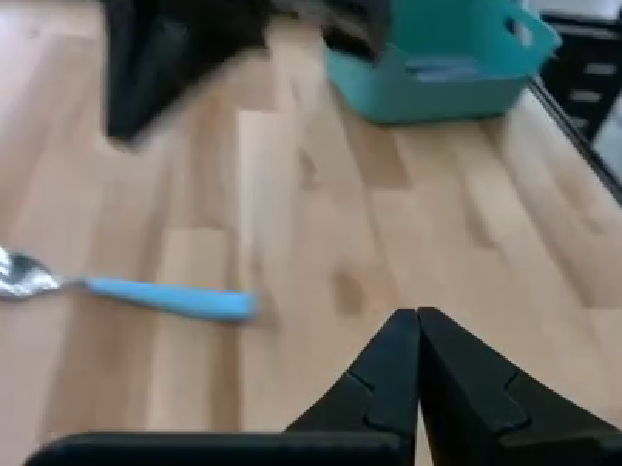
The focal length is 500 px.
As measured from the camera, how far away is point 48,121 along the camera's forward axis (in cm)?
39.8

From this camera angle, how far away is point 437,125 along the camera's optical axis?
455mm

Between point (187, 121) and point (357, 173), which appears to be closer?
point (357, 173)

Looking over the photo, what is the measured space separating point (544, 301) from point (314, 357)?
0.158m

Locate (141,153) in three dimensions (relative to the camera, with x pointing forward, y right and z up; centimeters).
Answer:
(38.2, -12.1, 5.7)

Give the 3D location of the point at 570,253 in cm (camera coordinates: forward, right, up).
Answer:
(34.7, 19.1, -1.5)

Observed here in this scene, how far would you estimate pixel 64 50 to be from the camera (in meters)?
0.475

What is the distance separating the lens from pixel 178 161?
0.379 m

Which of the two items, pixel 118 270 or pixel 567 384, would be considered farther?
pixel 118 270

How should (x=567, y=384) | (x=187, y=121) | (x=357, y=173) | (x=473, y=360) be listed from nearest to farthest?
(x=473, y=360)
(x=567, y=384)
(x=357, y=173)
(x=187, y=121)

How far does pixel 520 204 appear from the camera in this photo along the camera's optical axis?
0.383 m

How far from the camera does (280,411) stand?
24.8cm

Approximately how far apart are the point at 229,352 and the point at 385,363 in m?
0.206

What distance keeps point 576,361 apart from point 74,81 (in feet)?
1.435

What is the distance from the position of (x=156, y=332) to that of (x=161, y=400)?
4.0 cm

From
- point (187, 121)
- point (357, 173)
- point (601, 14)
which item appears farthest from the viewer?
point (601, 14)

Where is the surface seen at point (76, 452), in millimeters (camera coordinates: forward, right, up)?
(36, -16, -15)

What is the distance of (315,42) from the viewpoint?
0.549 meters

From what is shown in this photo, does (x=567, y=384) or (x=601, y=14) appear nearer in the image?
(x=567, y=384)

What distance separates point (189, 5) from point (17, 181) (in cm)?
20.0

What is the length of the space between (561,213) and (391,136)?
0.512 ft

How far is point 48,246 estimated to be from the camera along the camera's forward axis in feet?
1.023

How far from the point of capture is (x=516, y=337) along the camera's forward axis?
0.950 feet
